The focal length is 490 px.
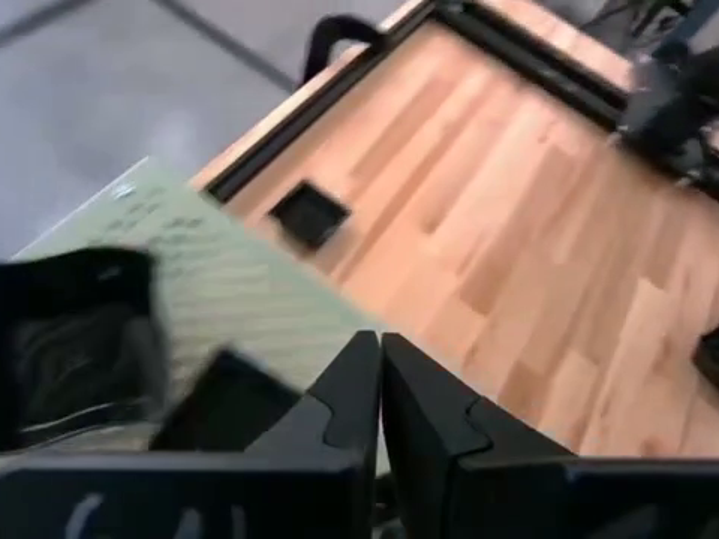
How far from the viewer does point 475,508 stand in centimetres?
5.6

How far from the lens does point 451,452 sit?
62mm

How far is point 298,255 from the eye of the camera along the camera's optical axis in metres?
0.47

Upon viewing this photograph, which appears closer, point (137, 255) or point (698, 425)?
point (137, 255)

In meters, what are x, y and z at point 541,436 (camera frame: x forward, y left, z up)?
(0.063, -0.023, -0.022)

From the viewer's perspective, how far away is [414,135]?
1.919 ft

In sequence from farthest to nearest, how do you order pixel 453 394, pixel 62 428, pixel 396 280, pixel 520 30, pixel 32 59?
1. pixel 32 59
2. pixel 520 30
3. pixel 396 280
4. pixel 62 428
5. pixel 453 394

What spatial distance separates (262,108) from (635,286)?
142.4 cm

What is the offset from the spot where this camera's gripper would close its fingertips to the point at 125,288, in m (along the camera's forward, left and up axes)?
(0.125, 0.122, 0.011)

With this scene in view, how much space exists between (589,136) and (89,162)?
1359mm

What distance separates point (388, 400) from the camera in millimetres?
92

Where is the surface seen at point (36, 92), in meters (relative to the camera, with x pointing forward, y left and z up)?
(1.491, 1.022, 0.562)

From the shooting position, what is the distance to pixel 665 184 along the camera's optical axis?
0.66 m

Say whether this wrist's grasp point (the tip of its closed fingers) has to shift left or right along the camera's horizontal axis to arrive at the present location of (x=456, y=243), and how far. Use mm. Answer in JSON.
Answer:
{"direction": "right", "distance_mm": 97}

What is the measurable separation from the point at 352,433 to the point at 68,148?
166.6 centimetres

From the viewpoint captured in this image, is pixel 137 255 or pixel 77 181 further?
pixel 77 181

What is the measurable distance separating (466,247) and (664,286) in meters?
0.25

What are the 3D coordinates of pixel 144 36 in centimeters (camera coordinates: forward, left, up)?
(171.4, 77.4, 83.8)

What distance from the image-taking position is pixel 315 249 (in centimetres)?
47.7

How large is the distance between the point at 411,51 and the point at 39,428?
614 mm

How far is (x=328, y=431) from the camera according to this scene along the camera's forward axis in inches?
2.43

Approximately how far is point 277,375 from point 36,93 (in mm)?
1686

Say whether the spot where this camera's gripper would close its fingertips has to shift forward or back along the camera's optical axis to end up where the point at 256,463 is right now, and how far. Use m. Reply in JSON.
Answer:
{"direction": "back", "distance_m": 0.076}

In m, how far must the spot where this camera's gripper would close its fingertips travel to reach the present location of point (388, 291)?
0.37

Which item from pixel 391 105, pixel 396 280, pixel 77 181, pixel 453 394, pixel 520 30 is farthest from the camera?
pixel 77 181

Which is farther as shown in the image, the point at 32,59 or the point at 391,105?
the point at 32,59

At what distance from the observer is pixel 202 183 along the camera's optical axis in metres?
0.46
